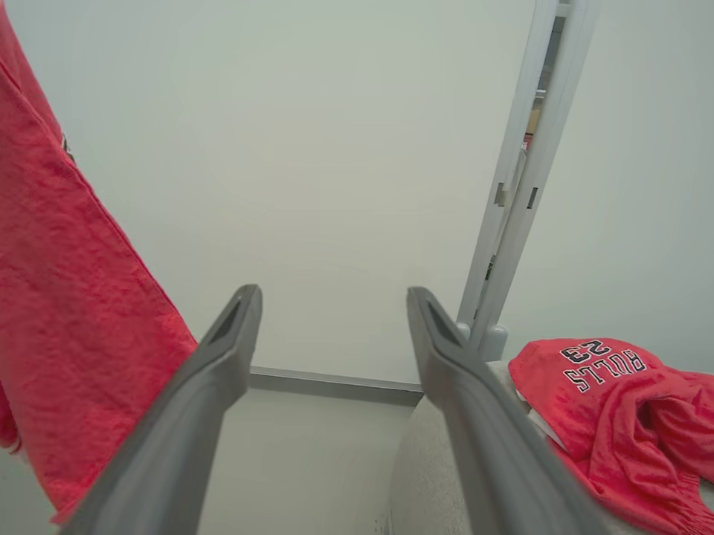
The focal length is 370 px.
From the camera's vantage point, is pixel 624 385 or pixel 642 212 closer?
pixel 624 385

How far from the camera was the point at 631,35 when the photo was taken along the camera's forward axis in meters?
0.55

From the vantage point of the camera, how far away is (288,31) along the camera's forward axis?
0.54 meters

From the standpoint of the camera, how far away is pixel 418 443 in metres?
0.41

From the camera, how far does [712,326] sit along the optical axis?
2.364 feet

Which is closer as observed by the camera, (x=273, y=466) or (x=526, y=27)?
(x=526, y=27)

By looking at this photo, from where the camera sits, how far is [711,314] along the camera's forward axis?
28.00 inches

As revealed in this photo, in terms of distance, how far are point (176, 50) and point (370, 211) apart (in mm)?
394

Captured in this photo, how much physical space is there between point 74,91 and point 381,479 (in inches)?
34.10

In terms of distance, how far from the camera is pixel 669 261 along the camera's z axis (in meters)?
0.67

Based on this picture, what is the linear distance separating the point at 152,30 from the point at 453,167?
513mm

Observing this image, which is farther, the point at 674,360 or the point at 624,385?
the point at 674,360

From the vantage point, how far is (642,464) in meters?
0.26

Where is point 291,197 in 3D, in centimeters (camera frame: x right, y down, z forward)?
(-11.4, -12.3, 63.6)

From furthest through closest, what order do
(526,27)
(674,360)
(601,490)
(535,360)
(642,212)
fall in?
(674,360) > (642,212) > (526,27) > (535,360) > (601,490)

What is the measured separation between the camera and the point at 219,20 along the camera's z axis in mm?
534

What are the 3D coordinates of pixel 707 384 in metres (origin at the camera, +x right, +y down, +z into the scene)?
(0.301, 0.100, 0.316)

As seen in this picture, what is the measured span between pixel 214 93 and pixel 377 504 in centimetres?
74.2

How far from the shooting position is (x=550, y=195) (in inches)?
24.97

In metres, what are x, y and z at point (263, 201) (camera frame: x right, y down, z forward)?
(-0.166, -0.117, 0.638)

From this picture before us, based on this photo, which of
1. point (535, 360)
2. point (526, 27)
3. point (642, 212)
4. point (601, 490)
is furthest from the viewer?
point (642, 212)

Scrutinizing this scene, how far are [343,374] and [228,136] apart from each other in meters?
0.52

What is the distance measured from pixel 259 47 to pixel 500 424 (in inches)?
24.67
